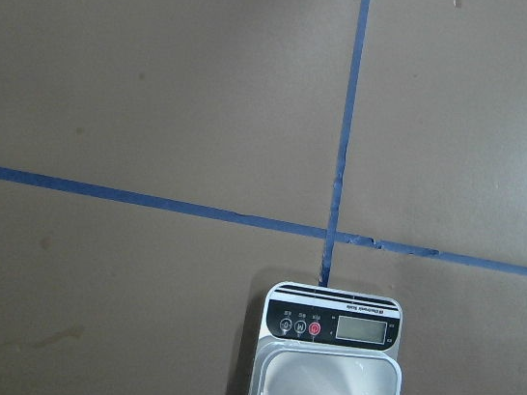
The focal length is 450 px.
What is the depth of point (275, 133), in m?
0.439
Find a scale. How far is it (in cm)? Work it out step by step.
Location: (324, 363)
Opposite edges: (255, 349), (398, 366)
Span in pixels = √((398 - 255)² + (366 - 349)²) = 144 px
Physical span ≈ 14.2 cm
Distance from the camera = focal length · physical span / span in pixels = 450 · 14.2 / 144 = 44.4 cm
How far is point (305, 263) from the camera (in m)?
0.444
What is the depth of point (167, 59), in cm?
40.8
